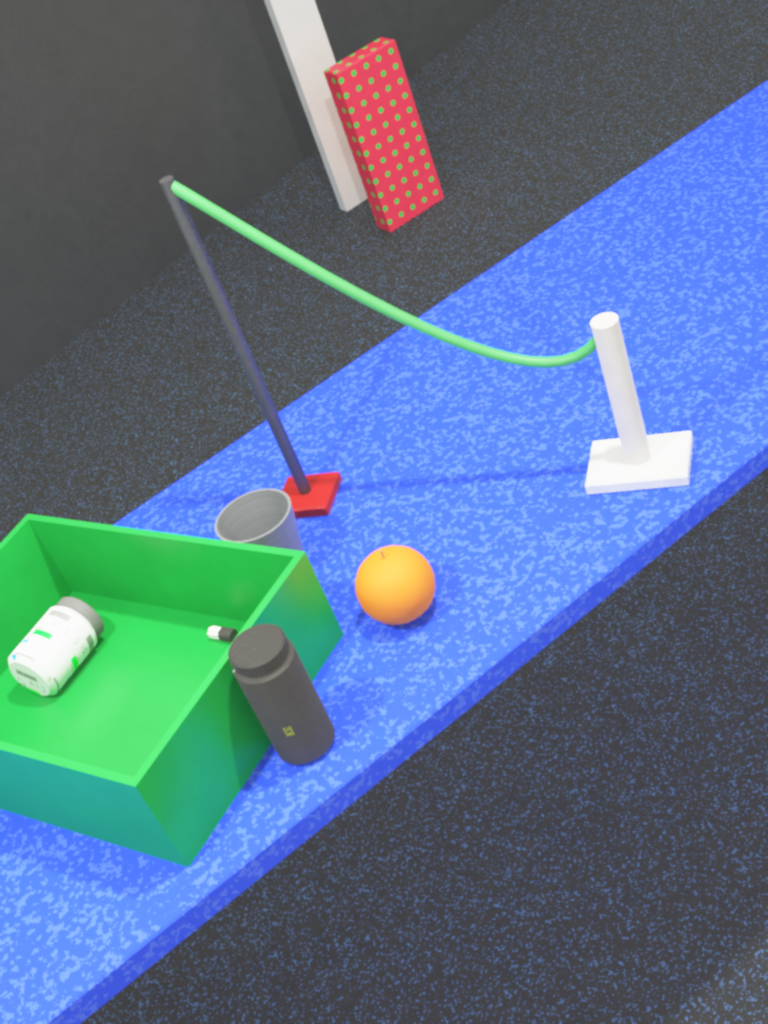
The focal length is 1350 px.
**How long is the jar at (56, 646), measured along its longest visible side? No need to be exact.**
0.1 metres.

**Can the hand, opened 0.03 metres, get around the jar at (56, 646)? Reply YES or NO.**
NO.

